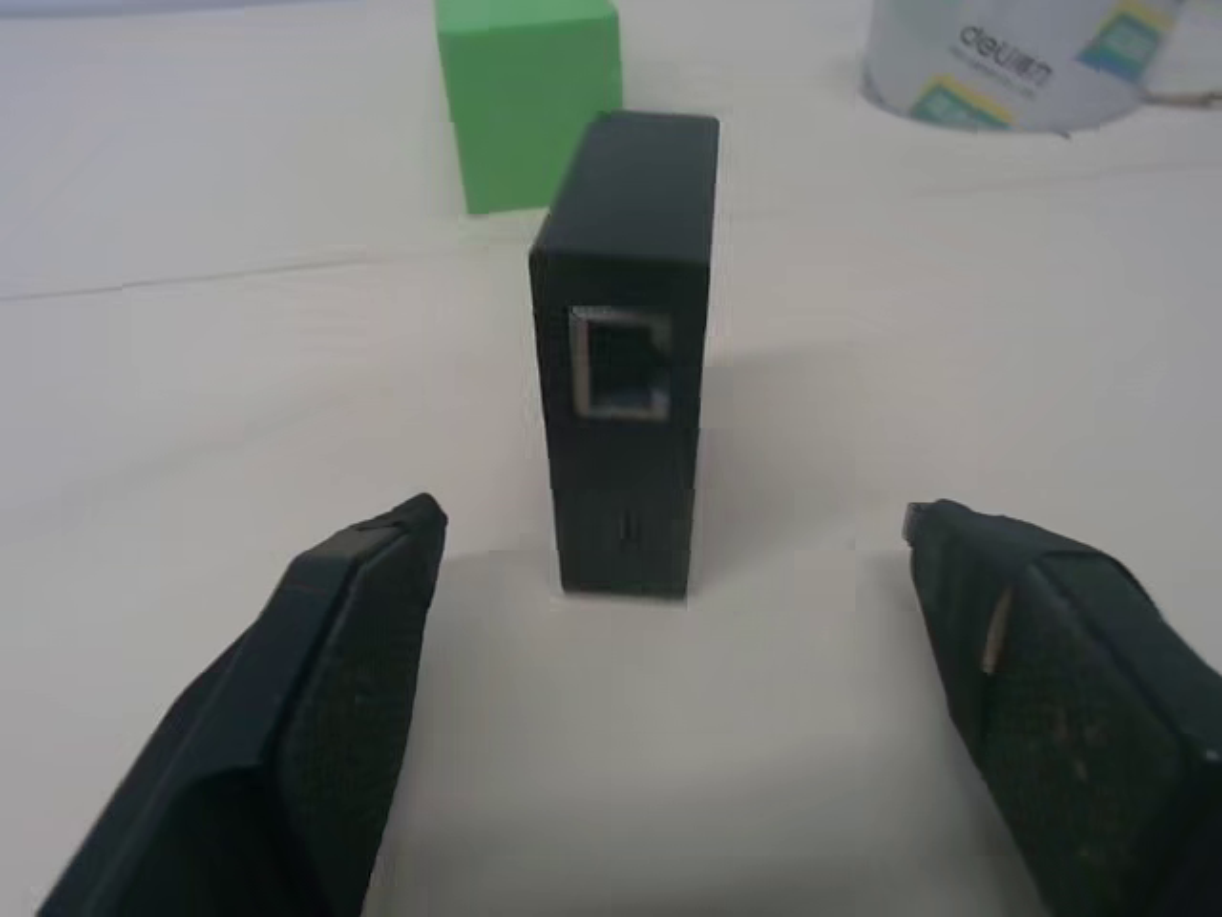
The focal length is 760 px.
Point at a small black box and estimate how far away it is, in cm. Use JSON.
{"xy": [621, 253], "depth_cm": 8.0}
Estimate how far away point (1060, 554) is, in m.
0.07
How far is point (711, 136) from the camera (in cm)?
10.5
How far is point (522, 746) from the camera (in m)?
0.10
